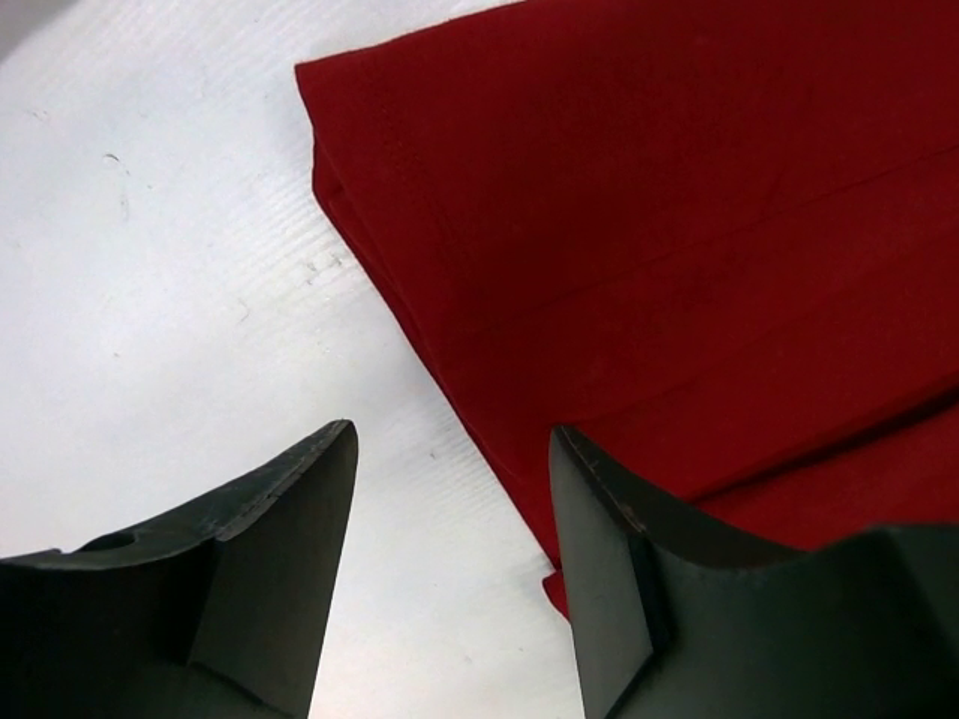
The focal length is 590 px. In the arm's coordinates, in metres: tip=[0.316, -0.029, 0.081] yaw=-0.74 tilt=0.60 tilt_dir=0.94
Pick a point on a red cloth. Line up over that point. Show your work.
Red cloth: at (657, 225)
Going straight down, the gripper lands at: (470, 370)
Offset right in the picture ≈ 0.059 m
Offset up in the picture ≈ 0.050 m
Picture right, in the arm's axes = (cos(yaw), sin(yaw)) = (cos(-0.74), sin(-0.74)) = (0.738, -0.674)
Picture up, in the arm's axes = (-sin(yaw), cos(yaw)) = (0.674, 0.738)
Move = offset right * picture right + offset up * picture up = 0.059 * (0.738, -0.674) + 0.050 * (0.674, 0.738) = (0.077, -0.003) m
Goal = tip + move = (0.316, -0.029) + (0.077, -0.003) = (0.393, -0.032) m
Length of the move = sqrt(0.077^2 + (-0.003)^2) = 0.077 m
Lined up before moving (within 0.02 m)? 0.077 >= 0.02, so no
